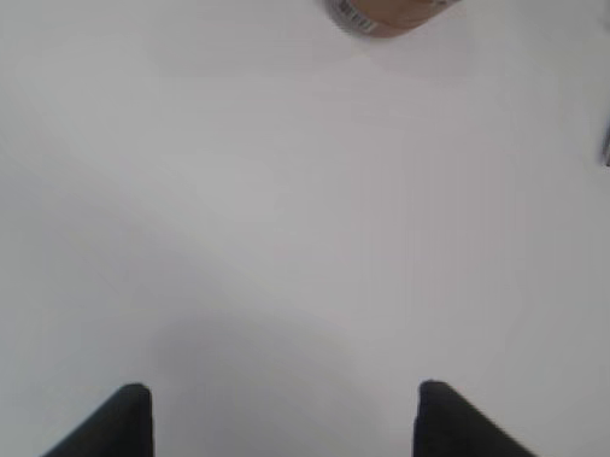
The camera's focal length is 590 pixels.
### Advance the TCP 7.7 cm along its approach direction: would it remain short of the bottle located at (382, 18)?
Yes.

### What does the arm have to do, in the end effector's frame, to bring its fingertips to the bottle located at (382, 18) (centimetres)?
4.3 cm to the right, then 8.1 cm up, then 17.4 cm forward.

